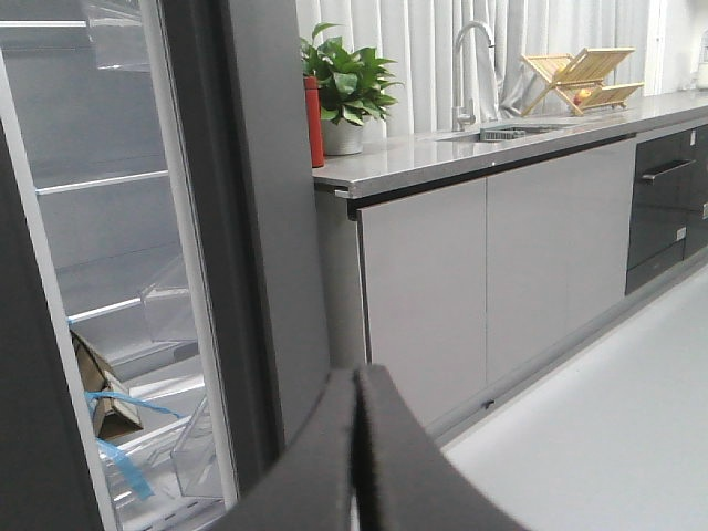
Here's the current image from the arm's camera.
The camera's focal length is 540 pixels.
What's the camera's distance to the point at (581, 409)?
5.6 feet
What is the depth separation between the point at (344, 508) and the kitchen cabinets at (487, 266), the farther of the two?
5.3 feet
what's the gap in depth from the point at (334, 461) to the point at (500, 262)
5.5 feet
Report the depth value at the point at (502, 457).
5.0 feet
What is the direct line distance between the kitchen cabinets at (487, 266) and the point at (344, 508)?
5.5 feet
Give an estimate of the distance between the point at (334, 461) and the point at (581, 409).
6.1 feet
